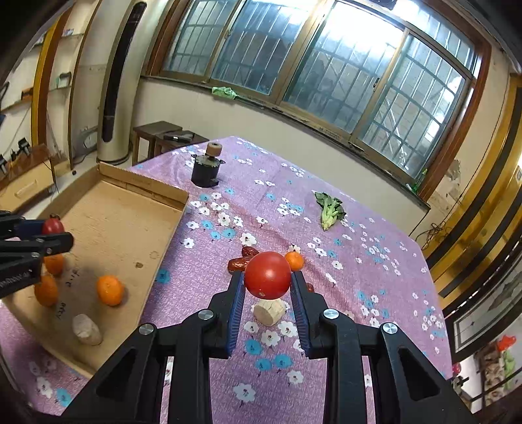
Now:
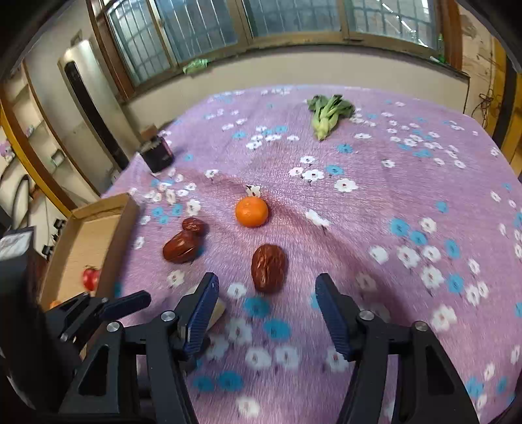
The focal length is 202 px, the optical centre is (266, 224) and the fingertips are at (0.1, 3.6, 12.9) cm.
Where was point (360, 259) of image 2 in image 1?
[347, 304]
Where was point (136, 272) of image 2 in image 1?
[188, 268]
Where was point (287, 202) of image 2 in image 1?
[313, 263]
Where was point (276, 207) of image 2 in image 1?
[305, 263]
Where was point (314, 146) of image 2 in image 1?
[321, 233]
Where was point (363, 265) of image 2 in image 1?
[348, 307]
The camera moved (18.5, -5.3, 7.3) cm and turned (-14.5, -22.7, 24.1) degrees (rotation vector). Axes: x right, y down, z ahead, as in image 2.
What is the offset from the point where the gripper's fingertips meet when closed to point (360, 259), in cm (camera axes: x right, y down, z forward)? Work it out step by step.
In image 1: (347, 304)
Lens distortion: too large to triangulate
Estimated depth ≈ 15.3 cm
Right of the camera ≈ 7.8 cm
Down from the camera ≈ 2.9 cm
Offset = (right, down, depth) - fingertips = (7.8, 2.9, 15.3) - (0.1, 3.6, 12.9) = (7.7, -0.7, 2.4) cm
Between the fingers? no
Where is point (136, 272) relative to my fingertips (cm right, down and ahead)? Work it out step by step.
In image 1: (188, 268)
Lens distortion: too large to triangulate
Estimated depth ≈ 21.2 cm
Right of the camera ≈ -16.5 cm
Down from the camera ≈ 6.1 cm
Offset = (right, down, depth) - fingertips = (-16.5, 6.1, 21.2) - (0.1, 3.6, 12.9) = (-16.6, 2.5, 8.3) cm
Between the fingers? no
